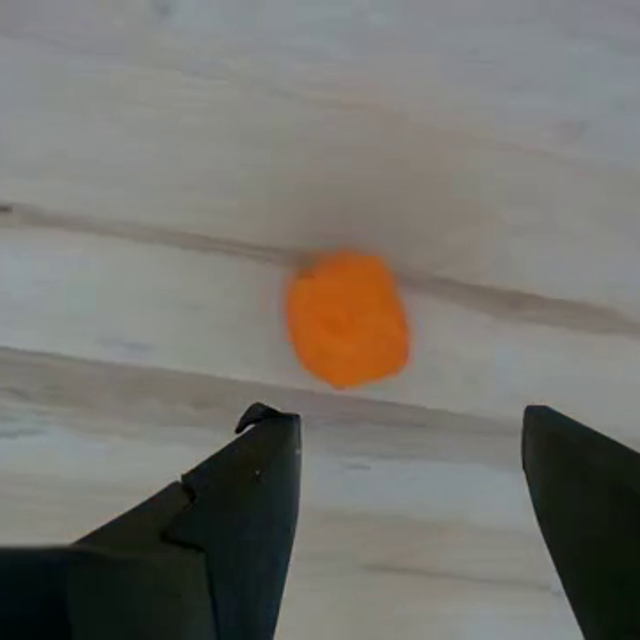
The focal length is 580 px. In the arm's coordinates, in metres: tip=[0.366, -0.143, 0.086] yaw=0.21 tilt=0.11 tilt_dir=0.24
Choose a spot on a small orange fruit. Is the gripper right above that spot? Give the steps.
Small orange fruit: pixel (347, 319)
Where the gripper would land: (366, 315)
Offset right in the image ≈ -0.006 m
Offset up in the image ≈ -0.001 m
Image right, in the arm's axes = (cos(yaw), sin(yaw)) = (cos(0.21), sin(0.21)) = (0.978, 0.208)
Image up, in the arm's axes = (-sin(yaw), cos(yaw)) = (-0.208, 0.978)
Move = offset right · image right + offset up · image up = -0.006 · (0.978, 0.208) + (-0.001) · (-0.208, 0.978) = (-0.006, -0.002) m
New position = tip + move = (0.366, -0.143) + (-0.006, -0.002) = (0.360, -0.145) m
Distance to move = √((-0.006)² + (-0.002)²) = 0.006 m
Lined up (within 0.02 m)? 0.006 < 0.02, so yes
